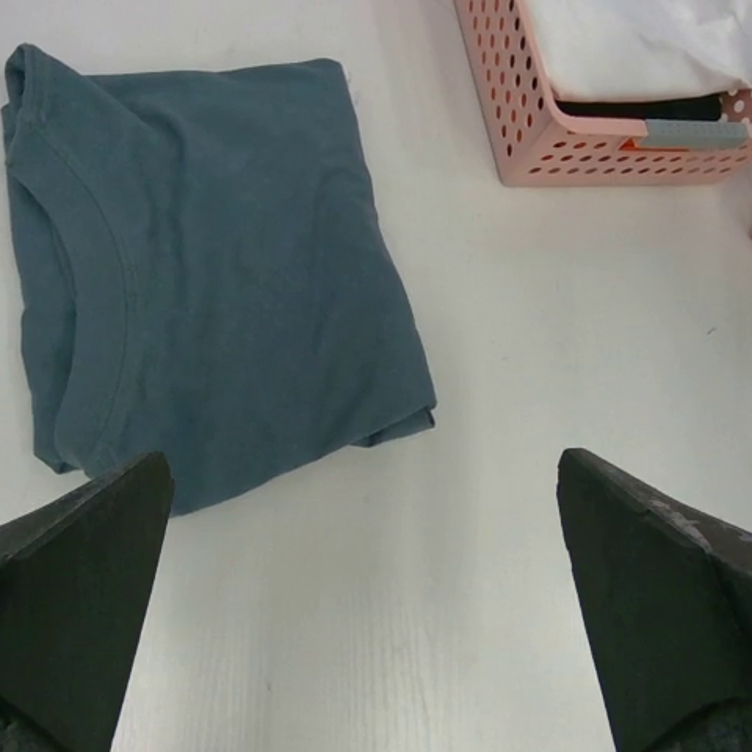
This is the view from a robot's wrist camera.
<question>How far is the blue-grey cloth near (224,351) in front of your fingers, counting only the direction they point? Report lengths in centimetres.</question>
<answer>15.7</answer>
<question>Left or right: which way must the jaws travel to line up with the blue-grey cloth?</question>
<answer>left</answer>
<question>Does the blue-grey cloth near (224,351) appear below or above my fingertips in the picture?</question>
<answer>above</answer>
